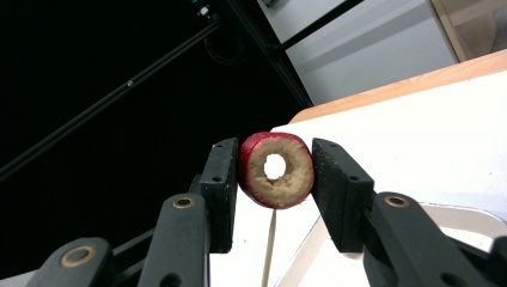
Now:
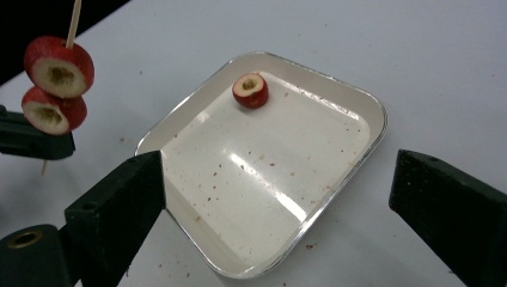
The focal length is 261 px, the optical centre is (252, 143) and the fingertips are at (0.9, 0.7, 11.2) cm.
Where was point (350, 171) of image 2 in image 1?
out of view
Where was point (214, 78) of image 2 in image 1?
[309, 238]
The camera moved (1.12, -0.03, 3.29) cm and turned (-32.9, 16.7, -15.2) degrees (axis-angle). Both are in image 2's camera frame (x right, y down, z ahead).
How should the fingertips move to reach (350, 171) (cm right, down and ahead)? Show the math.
In image 1: out of view, so can't triangulate
Depth by eye ≈ 15.1 cm
Right of the camera = (x − centre x) × depth ÷ focal length = (350 − 252) × 15.1 ÷ 261 = 5.7 cm
Down from the camera = (y − centre y) × depth ÷ focal length = (171 − 143) × 15.1 ÷ 261 = 1.6 cm
From the fingertips = (right, down, depth) − fingertips = (5.7, 1.6, 15.1) − (0.9, 0.7, 11.2) = (4.8, 0.9, 3.9) cm
Between the fingers? no
